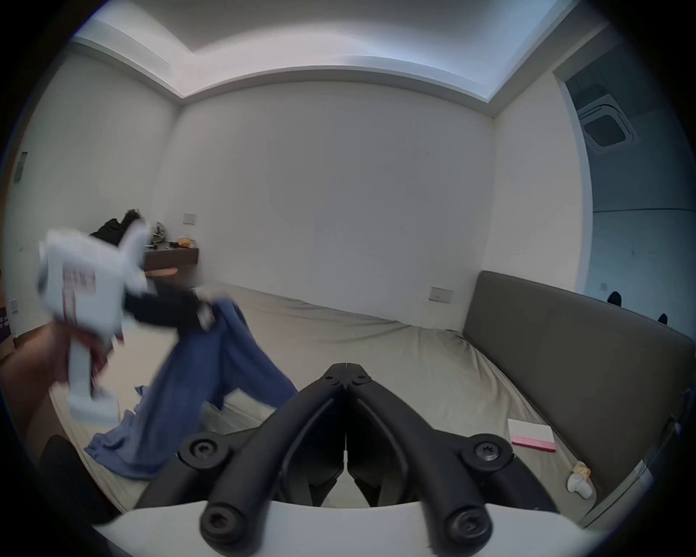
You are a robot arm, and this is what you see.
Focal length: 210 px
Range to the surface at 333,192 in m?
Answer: 1.34 m
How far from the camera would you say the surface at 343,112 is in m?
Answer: 1.24 m
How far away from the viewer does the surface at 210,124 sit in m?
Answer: 1.30 m
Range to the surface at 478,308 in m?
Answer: 1.21 m
